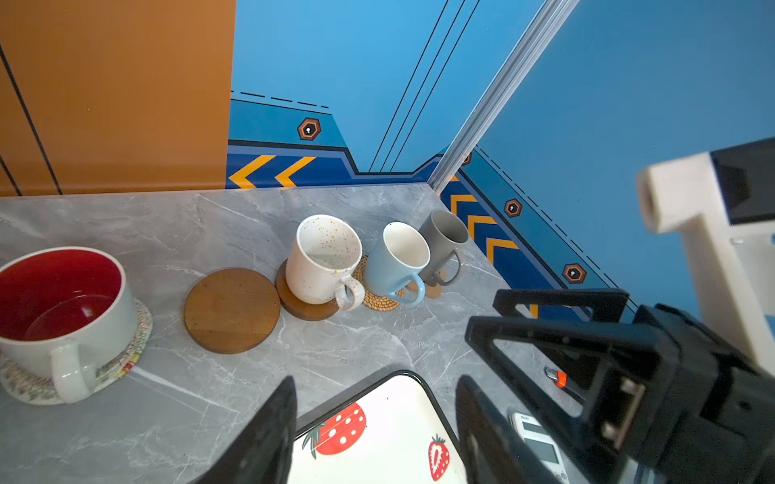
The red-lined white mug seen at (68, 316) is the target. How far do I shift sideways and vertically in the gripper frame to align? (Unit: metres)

left 0.305 and down 0.099

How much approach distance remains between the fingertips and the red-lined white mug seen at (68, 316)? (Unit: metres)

0.150

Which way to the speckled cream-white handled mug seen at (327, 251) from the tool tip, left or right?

left

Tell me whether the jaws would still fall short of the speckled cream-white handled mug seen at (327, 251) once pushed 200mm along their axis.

yes

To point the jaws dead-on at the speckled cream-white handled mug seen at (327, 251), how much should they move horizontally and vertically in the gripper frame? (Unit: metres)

left 0.076 and down 0.122

